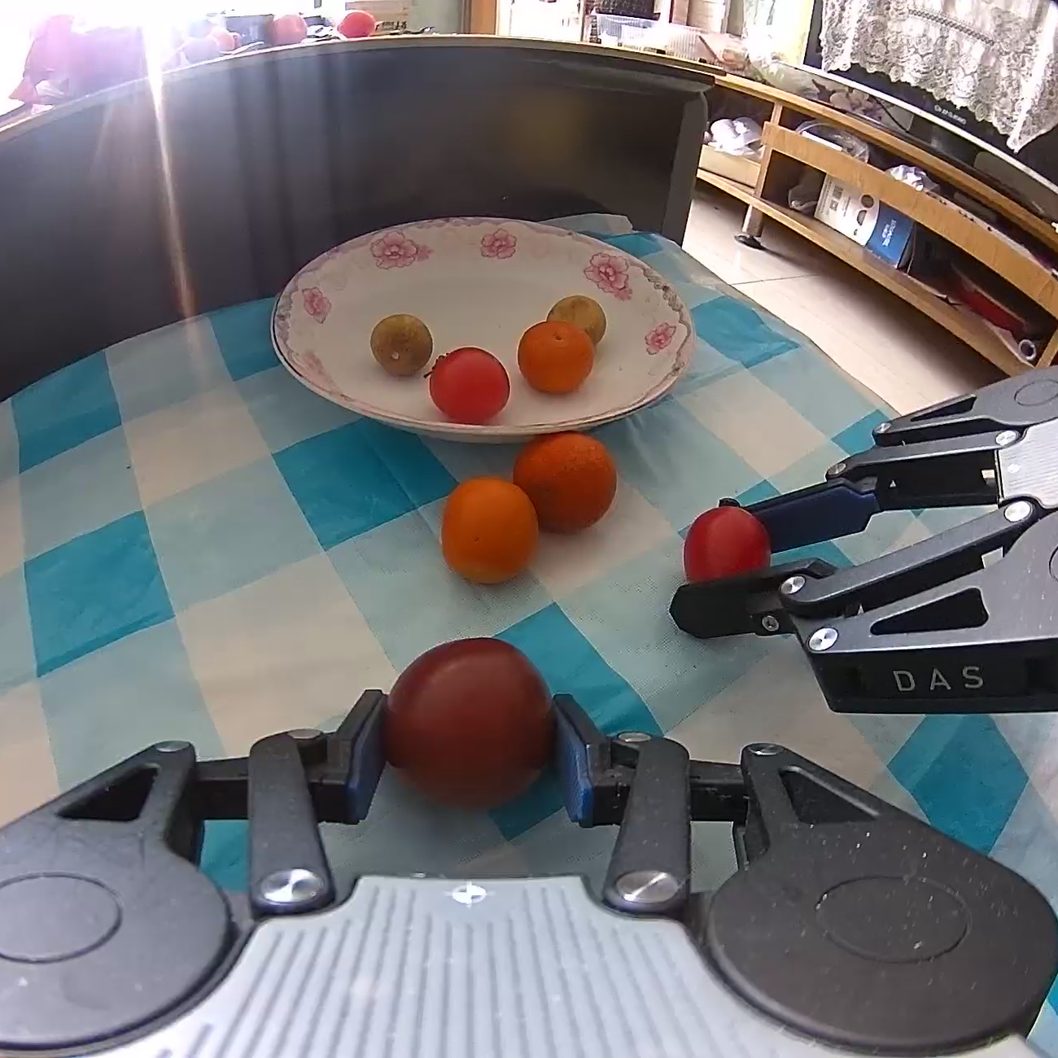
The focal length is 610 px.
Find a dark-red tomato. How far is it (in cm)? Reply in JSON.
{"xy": [469, 721], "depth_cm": 12.2}
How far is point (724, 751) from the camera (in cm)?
15.5
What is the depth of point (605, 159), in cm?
31.8
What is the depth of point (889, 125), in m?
0.830
